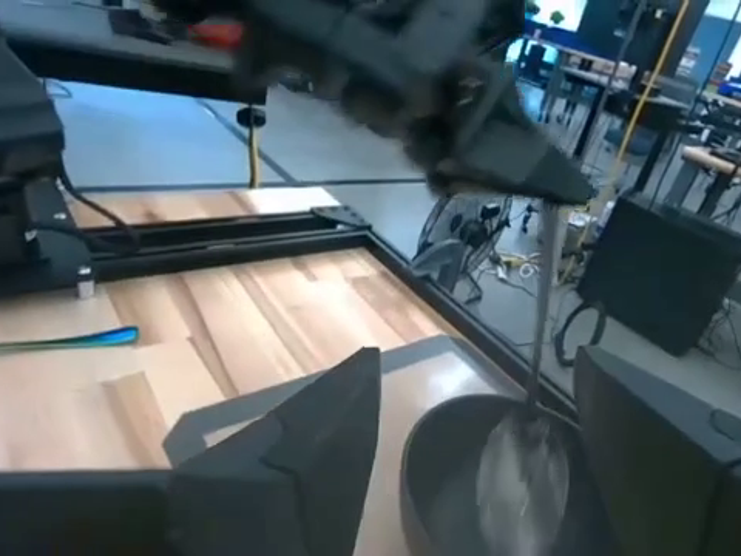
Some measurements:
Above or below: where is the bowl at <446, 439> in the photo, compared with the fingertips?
Below.
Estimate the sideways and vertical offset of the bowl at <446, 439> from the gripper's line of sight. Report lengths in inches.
Left by 0.1 inches / down by 6.3 inches.
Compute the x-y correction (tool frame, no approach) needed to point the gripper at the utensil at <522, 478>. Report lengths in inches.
Right by 2.0 inches / down by 7.6 inches.
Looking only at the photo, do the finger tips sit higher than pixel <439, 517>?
Yes.
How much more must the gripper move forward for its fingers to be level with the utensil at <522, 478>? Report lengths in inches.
7.1 inches.
